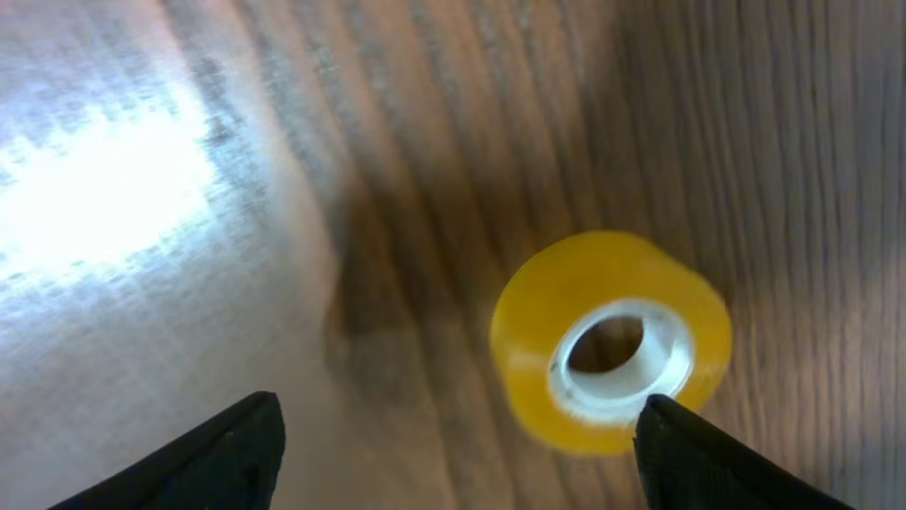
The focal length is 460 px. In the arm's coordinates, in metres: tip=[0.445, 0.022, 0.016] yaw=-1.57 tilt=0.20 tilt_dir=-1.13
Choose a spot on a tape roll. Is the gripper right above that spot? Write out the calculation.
Tape roll: at (602, 276)
Where the gripper would land: (433, 348)
Offset right in the image ≈ 0.037 m
Offset up in the image ≈ 0.024 m
Image right, in the arm's axes = (cos(yaw), sin(yaw)) = (cos(-1.57), sin(-1.57)) = (0.001, -1.000)
Image up, in the arm's axes = (-sin(yaw), cos(yaw)) = (1.000, 0.001)
Move = offset right × image right + offset up × image up = 0.037 × (0.001, -1.000) + 0.024 × (1.000, 0.001) = (0.024, -0.037) m
Target = tip + move = (0.445, 0.022) + (0.024, -0.037) = (0.469, -0.015) m
Distance to move = √(0.024² + (-0.037)²) = 0.044 m
Lined up (within 0.02 m)? 0.044 ≥ 0.02, so no
